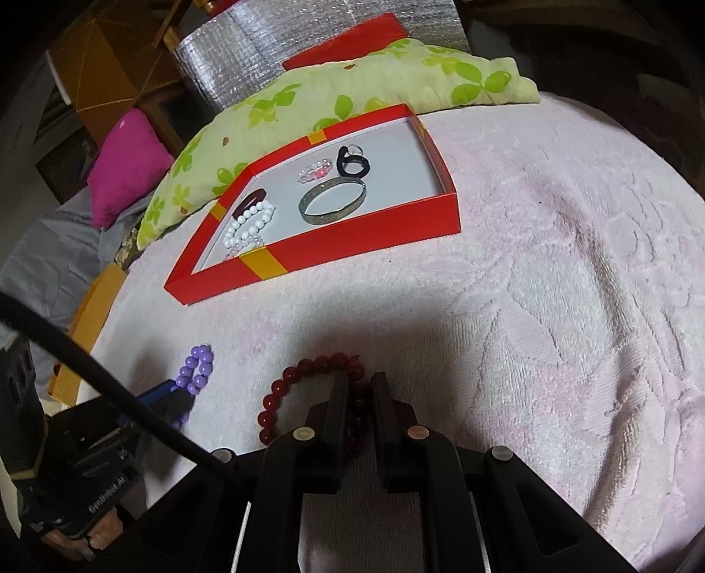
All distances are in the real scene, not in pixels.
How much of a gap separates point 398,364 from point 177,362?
0.619ft

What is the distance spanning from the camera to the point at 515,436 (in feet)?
0.289

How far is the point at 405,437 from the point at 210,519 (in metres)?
0.061

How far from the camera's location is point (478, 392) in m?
0.104

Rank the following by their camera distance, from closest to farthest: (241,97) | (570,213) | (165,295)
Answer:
1. (570,213)
2. (165,295)
3. (241,97)

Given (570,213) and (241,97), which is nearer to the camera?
(570,213)

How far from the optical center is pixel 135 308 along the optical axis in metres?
0.319

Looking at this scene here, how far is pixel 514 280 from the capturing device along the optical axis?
12.7cm

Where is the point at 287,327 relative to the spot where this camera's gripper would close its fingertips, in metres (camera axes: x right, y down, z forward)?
(-0.045, -0.026, 0.037)

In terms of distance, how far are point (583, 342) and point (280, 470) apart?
0.438ft

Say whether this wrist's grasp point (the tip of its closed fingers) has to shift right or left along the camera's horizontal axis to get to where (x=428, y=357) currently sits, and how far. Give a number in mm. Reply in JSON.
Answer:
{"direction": "right", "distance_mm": 32}

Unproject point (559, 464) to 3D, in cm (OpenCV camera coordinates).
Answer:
(8.2, 6.2, 7.3)

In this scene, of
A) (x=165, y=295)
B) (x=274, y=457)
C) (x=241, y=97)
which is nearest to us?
(x=274, y=457)

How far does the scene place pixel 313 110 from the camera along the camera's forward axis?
33.3 centimetres

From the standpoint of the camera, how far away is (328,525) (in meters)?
0.093

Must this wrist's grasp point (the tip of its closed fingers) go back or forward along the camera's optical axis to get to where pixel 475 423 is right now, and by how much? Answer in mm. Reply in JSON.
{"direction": "back", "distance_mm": 31}

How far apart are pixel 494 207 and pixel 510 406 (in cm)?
13.9

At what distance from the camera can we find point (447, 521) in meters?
0.044

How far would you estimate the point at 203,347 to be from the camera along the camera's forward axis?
178 mm

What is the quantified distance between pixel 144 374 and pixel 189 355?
8.8 centimetres

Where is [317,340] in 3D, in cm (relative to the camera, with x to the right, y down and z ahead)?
(-2.2, 1.7, 15.1)

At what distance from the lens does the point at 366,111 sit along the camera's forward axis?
1.067 feet

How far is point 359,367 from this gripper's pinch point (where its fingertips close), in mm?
9

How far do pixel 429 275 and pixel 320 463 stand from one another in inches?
4.47

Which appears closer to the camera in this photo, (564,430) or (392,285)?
(564,430)

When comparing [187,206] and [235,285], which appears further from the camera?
[187,206]

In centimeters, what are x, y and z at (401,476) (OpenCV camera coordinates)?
(1.3, 4.7, 6.6)
